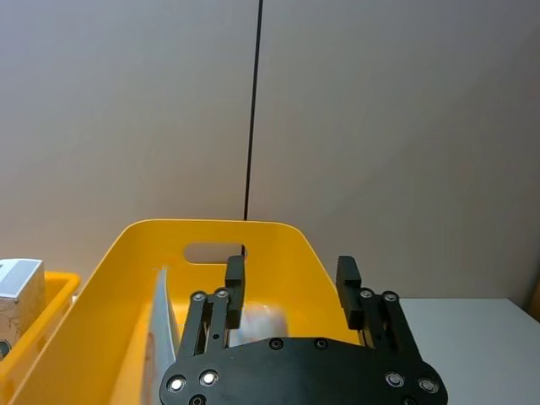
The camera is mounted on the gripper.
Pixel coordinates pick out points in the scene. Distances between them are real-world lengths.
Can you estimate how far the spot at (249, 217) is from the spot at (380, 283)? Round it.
22 cm
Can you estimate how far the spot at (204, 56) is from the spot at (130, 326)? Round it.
30 cm
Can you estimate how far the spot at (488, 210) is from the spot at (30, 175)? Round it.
58 cm
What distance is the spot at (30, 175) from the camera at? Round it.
37 cm
